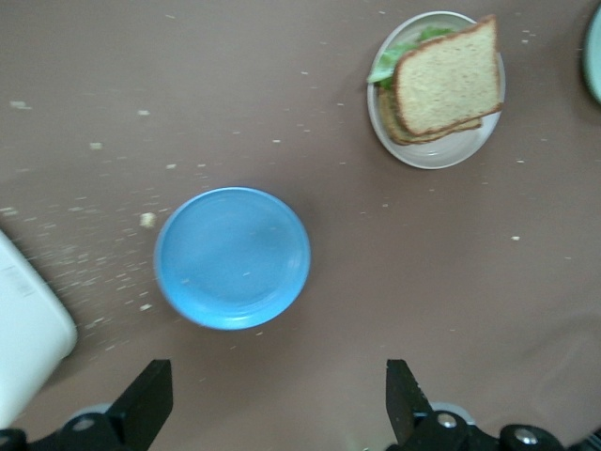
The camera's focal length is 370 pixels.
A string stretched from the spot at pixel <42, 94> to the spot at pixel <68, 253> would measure 18.9 centimetres.
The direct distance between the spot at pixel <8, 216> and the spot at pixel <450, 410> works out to 71.5 centimetres.
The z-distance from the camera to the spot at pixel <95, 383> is 50.7 centimetres.
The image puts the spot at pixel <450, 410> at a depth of 62.3 centimetres.
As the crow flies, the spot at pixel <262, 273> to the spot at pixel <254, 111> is 21.8 centimetres.
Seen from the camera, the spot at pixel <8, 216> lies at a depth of 43.3 centimetres.
